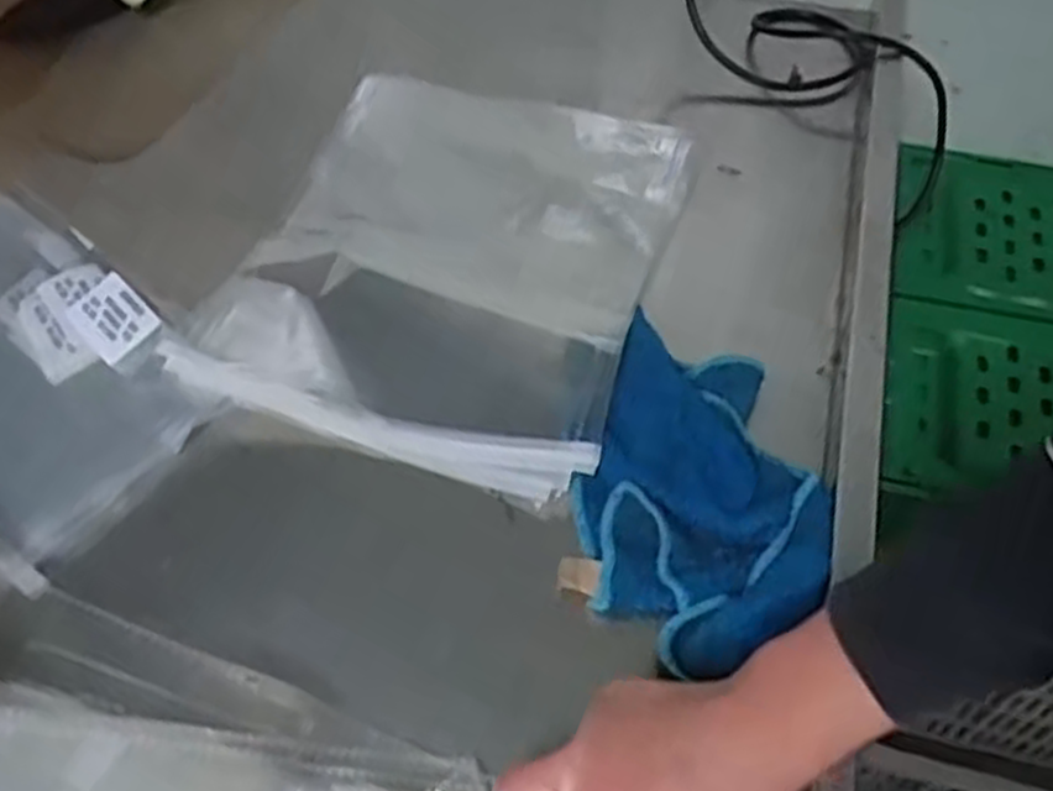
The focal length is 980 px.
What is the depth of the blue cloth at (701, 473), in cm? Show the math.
Edge pixels: (703, 362), (701, 680)
Actual size: about 17.7 cm
Size in the image = sqrt((703 - 701)^2 + (680 - 362)^2) = 318 px
Distance = focal length * actual size / size in the image = 980 * 17.7 / 318 = 54.5 cm
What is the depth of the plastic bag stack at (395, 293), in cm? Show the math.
Edge pixels: (187, 318), (600, 457)
Actual size: about 29.6 cm
Size in the image = sqrt((600 - 187)^2 + (457 - 318)^2) = 436 px
Distance = focal length * actual size / size in the image = 980 * 29.6 / 436 = 66.5 cm
